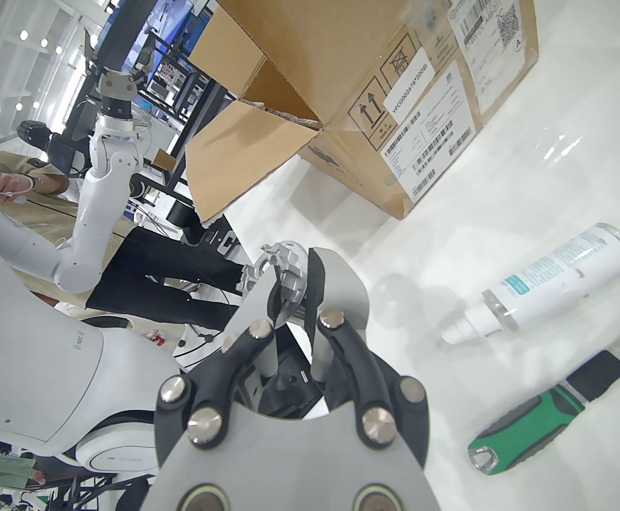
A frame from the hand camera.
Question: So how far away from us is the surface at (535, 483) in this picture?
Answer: approx. 146 mm

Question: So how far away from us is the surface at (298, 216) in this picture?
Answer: approx. 445 mm

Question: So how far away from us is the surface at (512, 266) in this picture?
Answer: approx. 202 mm

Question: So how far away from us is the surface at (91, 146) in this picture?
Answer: approx. 491 mm

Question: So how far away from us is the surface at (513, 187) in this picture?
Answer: approx. 218 mm

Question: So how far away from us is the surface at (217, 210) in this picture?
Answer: approx. 185 mm

